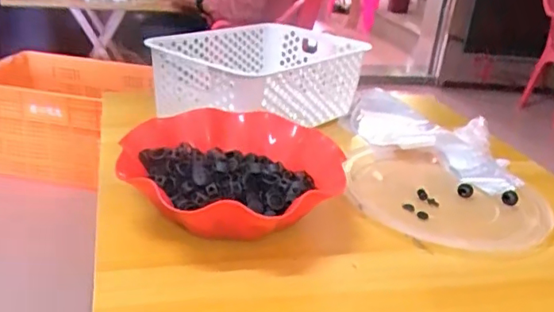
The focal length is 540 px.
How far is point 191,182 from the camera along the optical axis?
524 millimetres

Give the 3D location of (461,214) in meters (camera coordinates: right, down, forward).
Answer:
(0.210, 0.067, 0.622)

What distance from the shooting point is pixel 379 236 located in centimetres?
56.2

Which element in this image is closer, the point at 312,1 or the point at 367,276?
the point at 367,276

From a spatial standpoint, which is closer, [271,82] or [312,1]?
[271,82]

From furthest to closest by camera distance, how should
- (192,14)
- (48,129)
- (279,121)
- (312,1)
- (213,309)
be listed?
(192,14) → (312,1) → (48,129) → (279,121) → (213,309)

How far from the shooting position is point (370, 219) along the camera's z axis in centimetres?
58.6

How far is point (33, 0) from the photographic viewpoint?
1.866 m

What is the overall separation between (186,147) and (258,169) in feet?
0.274

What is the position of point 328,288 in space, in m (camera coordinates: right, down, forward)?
(0.045, 0.117, 0.476)

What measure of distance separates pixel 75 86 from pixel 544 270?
6.311 feet

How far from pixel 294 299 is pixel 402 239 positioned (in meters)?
0.156

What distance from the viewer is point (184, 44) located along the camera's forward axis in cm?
81.3

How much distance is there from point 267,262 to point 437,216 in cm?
22.3

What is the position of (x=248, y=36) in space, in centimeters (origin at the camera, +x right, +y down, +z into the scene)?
(-5.0, -21.1, 95.7)

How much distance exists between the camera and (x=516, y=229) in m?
0.600

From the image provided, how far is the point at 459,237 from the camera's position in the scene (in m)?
0.574

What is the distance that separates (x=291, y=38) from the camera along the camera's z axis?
0.970 m

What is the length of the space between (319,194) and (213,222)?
0.330 feet

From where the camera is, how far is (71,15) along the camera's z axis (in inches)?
72.45

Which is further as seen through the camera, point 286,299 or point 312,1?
point 312,1

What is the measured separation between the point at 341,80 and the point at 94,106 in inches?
35.02

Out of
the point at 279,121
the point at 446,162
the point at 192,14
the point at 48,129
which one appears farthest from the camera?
the point at 192,14
